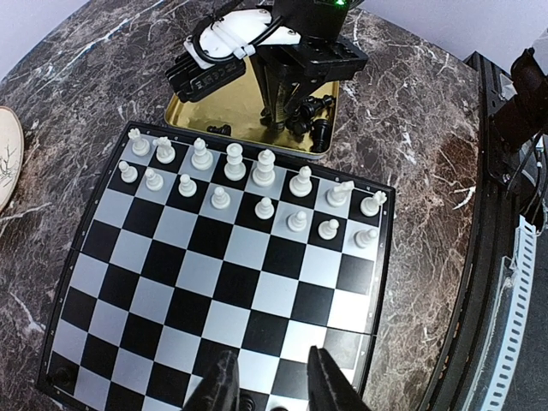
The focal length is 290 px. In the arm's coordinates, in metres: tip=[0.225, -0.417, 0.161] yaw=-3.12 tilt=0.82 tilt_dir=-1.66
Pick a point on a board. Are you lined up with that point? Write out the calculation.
Board: at (174, 280)
Where the gripper would land if lowered straight down: (253, 340)
Offset right in the image: about -0.064 m
Offset up in the image: about 0.046 m
Image right, in the arm's axes = (cos(yaw), sin(yaw)) = (cos(-3.12), sin(-3.12)) = (-1.000, -0.022)
Image up, in the arm's axes = (-sin(yaw), cos(yaw)) = (0.022, -1.000)
Move = offset right * image right + offset up * image up = -0.064 * (-1.000, -0.022) + 0.046 * (0.022, -1.000) = (0.065, -0.045) m
New position = tip + move = (0.225, -0.417) + (0.065, -0.045) = (0.290, -0.462) m
Length of the move = sqrt(0.065^2 + (-0.045)^2) = 0.079 m
Lined up (within 0.02 m)? 0.079 >= 0.02, so no
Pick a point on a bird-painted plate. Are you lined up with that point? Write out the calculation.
Bird-painted plate: at (15, 141)
Where the gripper would land if lowered straight down: (253, 340)
Offset right in the image: about -0.287 m
Offset up in the image: about 0.186 m
Image right, in the arm's axes = (cos(yaw), sin(yaw)) = (cos(-3.12), sin(-3.12)) = (-1.000, -0.022)
Image up, in the arm's axes = (-sin(yaw), cos(yaw)) = (0.022, -1.000)
Move = offset right * image right + offset up * image up = -0.287 * (-1.000, -0.022) + 0.186 * (0.022, -1.000) = (0.291, -0.180) m
New position = tip + move = (0.225, -0.417) + (0.291, -0.180) = (0.516, -0.597) m
Length of the move = sqrt(0.291^2 + (-0.180)^2) = 0.342 m
Lined up (within 0.02 m)? 0.342 >= 0.02, so no
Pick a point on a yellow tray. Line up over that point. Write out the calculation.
Yellow tray: at (235, 106)
Where the gripper would land if lowered straight down: (253, 340)
Offset right in the image: about -0.021 m
Offset up in the image: about 0.234 m
Image right, in the arm's axes = (cos(yaw), sin(yaw)) = (cos(-3.12), sin(-3.12)) = (-1.000, -0.022)
Image up, in the arm's axes = (-sin(yaw), cos(yaw)) = (0.022, -1.000)
Move = offset right * image right + offset up * image up = -0.021 * (-1.000, -0.022) + 0.234 * (0.022, -1.000) = (0.026, -0.234) m
New position = tip + move = (0.225, -0.417) + (0.026, -0.234) = (0.251, -0.651) m
Length of the move = sqrt(0.026^2 + (-0.234)^2) = 0.235 m
Already lined up (within 0.02 m)? 0.235 >= 0.02, so no
